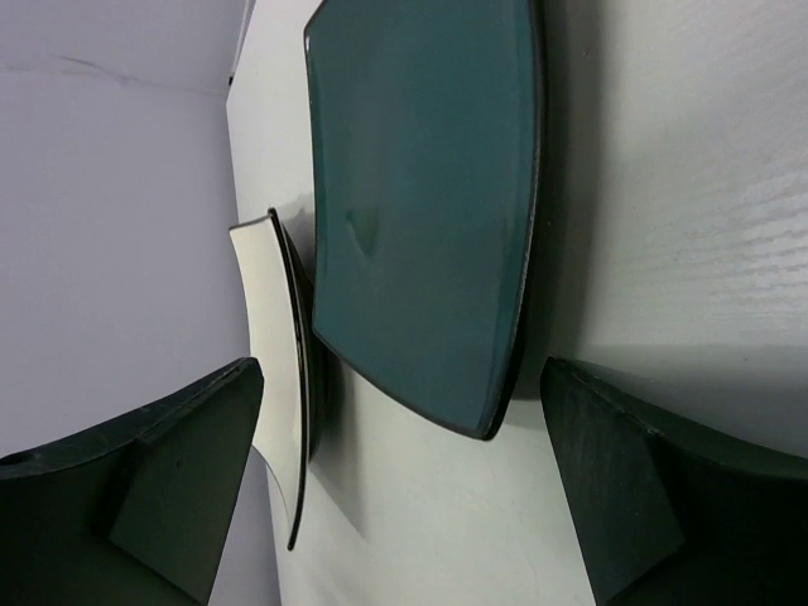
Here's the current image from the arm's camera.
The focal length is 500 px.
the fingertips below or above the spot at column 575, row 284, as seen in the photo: below
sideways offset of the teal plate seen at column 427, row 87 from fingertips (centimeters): 0.9 to the right
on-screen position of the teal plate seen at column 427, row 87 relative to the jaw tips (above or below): above
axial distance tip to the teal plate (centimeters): 8.7
